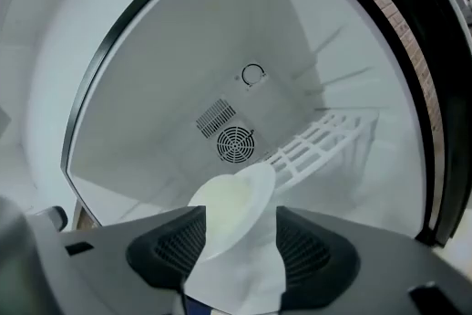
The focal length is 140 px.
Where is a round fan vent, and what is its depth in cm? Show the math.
Pixel: (235, 142)
Edge pixels: (217, 144), (254, 144)
Size in the image = 254 - 217 = 37 px
Real size ~ 8.1 cm
Distance from the camera = focal length * real size / size in the image = 140 * 8.1 / 37 = 30.6 cm
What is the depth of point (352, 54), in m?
0.09
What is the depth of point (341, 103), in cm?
15.4
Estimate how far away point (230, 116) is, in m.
0.29
